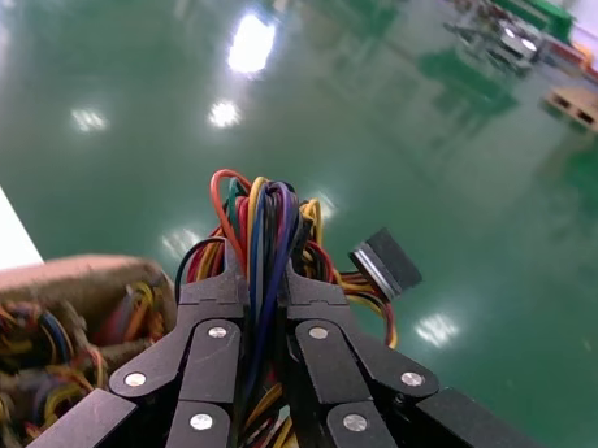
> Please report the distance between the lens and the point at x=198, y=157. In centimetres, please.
268.1 cm.
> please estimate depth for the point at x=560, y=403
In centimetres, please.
225.3 cm.
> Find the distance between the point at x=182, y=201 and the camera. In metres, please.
2.377 m.
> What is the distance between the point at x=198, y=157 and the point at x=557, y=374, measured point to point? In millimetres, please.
1784 mm.
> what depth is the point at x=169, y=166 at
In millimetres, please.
2531 mm.
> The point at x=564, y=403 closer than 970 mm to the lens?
No.
